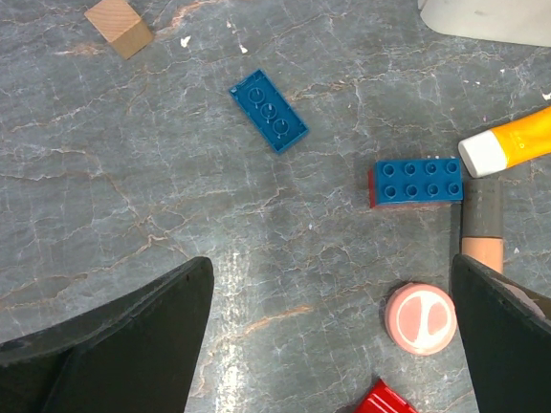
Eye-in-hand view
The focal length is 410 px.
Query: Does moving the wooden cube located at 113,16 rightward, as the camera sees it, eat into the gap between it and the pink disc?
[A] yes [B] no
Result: [A] yes
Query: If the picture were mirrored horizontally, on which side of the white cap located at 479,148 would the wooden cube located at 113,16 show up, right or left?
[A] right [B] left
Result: [A] right
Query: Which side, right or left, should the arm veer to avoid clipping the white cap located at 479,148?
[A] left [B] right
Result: [A] left
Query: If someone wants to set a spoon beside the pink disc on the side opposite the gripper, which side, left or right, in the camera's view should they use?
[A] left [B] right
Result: [B] right
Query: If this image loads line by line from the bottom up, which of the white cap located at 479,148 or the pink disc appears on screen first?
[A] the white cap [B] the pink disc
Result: [B] the pink disc
